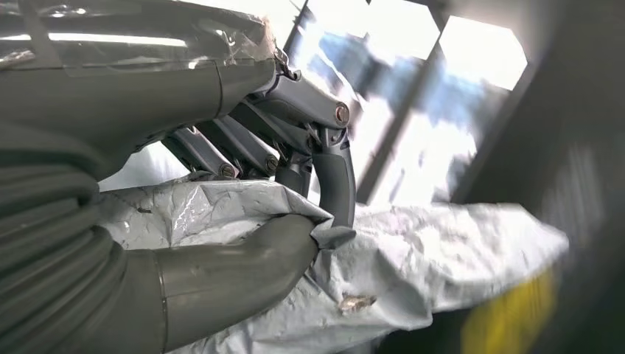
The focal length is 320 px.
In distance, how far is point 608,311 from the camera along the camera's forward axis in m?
0.215

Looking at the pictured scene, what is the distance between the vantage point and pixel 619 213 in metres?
0.212

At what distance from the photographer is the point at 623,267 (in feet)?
0.694

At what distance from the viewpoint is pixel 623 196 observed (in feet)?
0.692

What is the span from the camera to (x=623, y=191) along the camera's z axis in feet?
0.693
